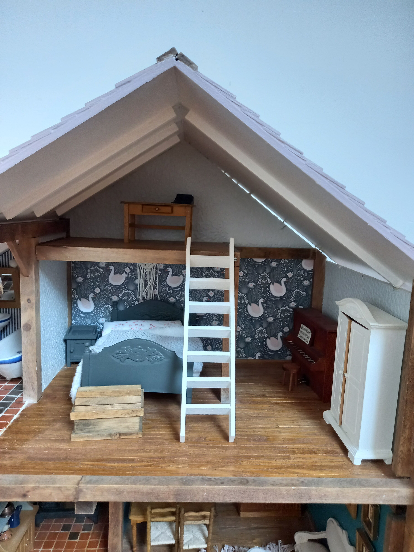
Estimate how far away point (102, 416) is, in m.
0.459
